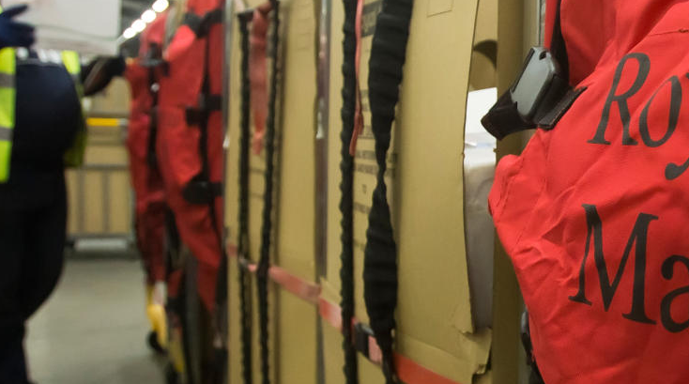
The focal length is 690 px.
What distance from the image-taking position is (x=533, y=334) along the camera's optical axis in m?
0.54

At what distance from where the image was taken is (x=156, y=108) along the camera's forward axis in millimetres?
2242

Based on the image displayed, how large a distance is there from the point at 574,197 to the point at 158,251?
7.82ft

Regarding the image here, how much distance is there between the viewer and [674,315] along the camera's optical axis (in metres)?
0.40

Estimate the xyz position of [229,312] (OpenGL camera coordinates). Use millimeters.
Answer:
(-281, -294, -1692)

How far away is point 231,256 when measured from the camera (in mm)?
1658

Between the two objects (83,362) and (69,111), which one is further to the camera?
(83,362)

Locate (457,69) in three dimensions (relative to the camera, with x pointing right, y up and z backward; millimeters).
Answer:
(123, 132, -741)

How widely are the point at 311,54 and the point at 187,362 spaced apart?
4.39 ft

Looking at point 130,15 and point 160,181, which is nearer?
point 160,181

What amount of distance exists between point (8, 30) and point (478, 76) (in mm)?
1739

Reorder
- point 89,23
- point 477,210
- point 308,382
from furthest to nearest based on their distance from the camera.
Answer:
point 89,23
point 308,382
point 477,210

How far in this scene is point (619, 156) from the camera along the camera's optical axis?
0.45 metres

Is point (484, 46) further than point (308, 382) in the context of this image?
No

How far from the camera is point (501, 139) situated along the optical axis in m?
0.69

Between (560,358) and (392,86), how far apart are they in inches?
17.4

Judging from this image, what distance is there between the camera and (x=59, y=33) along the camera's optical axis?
2.10m

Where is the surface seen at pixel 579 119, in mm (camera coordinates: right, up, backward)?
(173, 53, -503)

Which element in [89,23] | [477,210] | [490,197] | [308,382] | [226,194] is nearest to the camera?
[490,197]

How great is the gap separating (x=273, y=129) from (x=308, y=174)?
0.17m

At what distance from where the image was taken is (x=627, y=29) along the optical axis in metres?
0.50

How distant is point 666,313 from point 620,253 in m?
0.05

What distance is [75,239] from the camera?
532 centimetres
